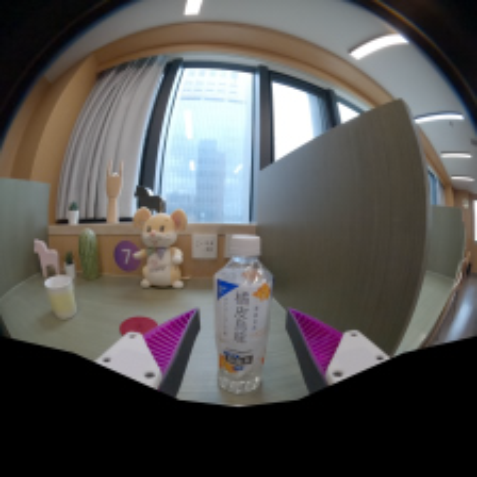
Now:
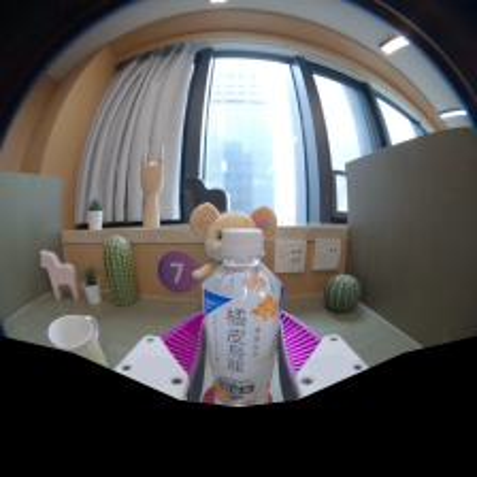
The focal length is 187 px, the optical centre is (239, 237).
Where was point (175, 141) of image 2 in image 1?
[136, 151]
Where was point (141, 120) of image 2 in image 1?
[111, 132]
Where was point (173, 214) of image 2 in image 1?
[130, 212]
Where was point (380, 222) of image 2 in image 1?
[271, 221]
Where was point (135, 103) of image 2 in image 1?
[108, 115]
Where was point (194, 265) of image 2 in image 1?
[136, 249]
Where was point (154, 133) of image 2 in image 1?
[120, 144]
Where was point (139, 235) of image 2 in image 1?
[103, 229]
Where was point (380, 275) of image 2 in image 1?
[272, 263]
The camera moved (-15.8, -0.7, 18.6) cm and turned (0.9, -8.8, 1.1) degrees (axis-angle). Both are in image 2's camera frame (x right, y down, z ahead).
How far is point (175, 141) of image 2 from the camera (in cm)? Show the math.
Match in image 1: (136, 151)
Lens distortion: too large to triangulate
Depth ≈ 78.1 cm
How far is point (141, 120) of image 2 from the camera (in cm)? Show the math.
Match in image 1: (111, 132)
Lens distortion: too large to triangulate
Depth ≈ 69.3 cm
